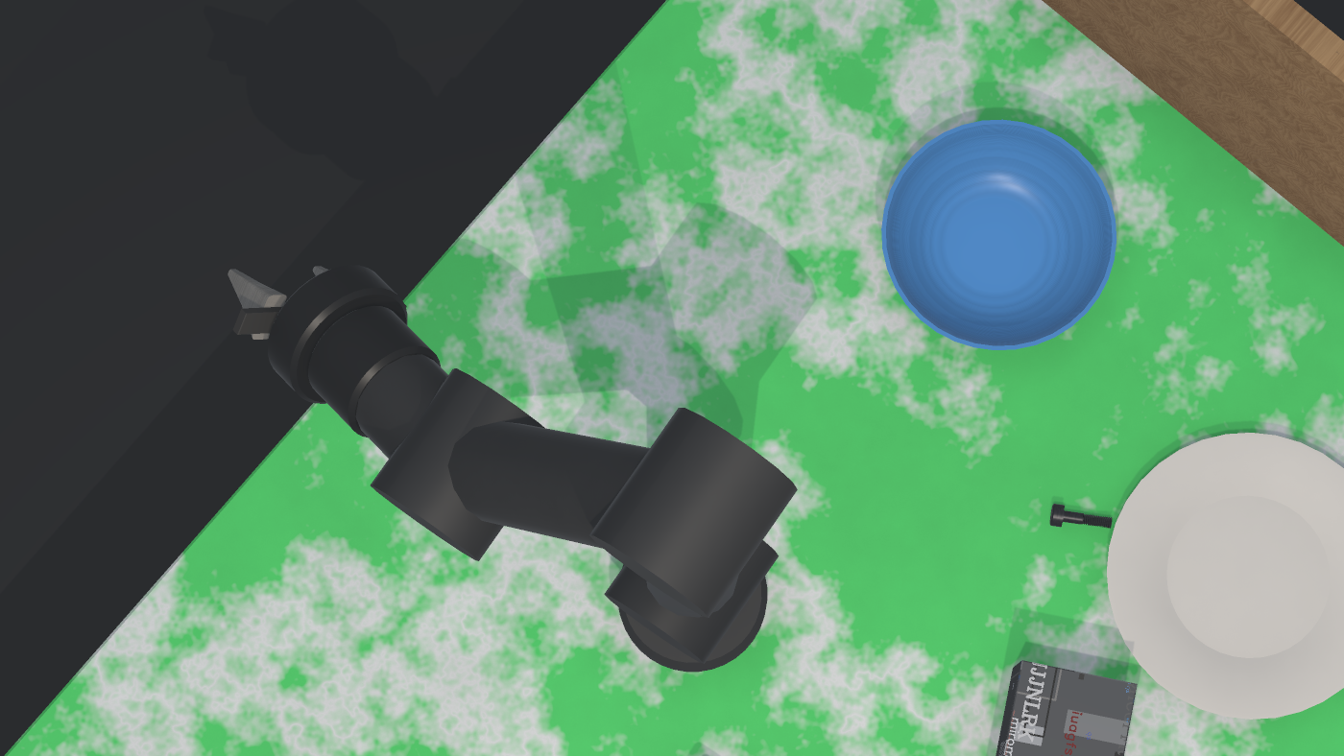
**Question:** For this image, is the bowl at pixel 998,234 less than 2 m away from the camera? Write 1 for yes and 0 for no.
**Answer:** 0

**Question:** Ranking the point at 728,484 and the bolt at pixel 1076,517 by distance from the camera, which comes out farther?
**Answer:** bolt at pixel 1076,517

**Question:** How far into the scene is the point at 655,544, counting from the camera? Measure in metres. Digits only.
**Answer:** 1.86

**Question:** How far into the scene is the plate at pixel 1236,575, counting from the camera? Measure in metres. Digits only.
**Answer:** 2.42

